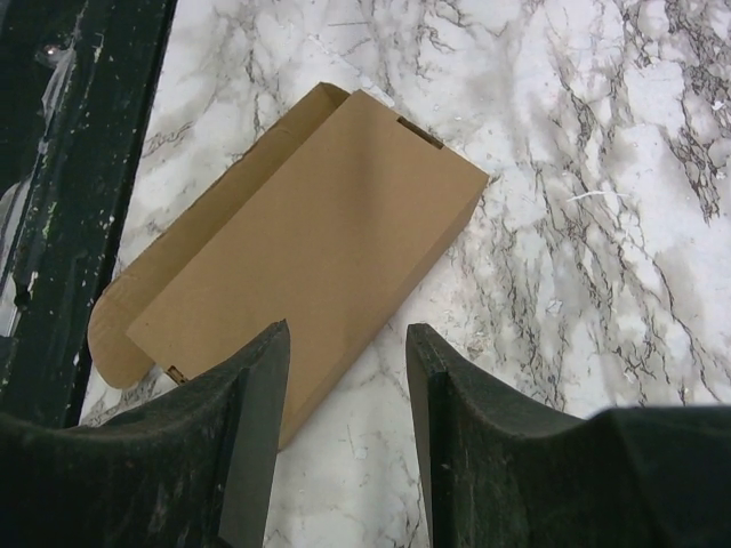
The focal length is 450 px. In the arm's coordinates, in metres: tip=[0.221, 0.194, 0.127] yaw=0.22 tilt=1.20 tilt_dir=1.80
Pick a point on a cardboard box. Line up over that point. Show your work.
Cardboard box: pixel (323, 248)
Spot straight below the gripper: (356, 366)
Gap right in the picture ~ -0.015 m
Gap up in the picture ~ 0.055 m
Picture right, in the arm's axes = (cos(yaw), sin(yaw)) = (cos(0.22), sin(0.22)) = (0.976, 0.218)
Picture up, in the arm's axes = (-sin(yaw), cos(yaw)) = (-0.218, 0.976)
Move = gap right * picture right + gap up * picture up = -0.015 * (0.976, 0.218) + 0.055 * (-0.218, 0.976) = (-0.027, 0.050) m
New position = tip + move = (0.221, 0.194) + (-0.027, 0.050) = (0.194, 0.244) m
Length of the move = sqrt((-0.027)**2 + 0.050**2) = 0.057 m
Lined up to begin with (within 0.02 m)? 0.057 >= 0.02, so no
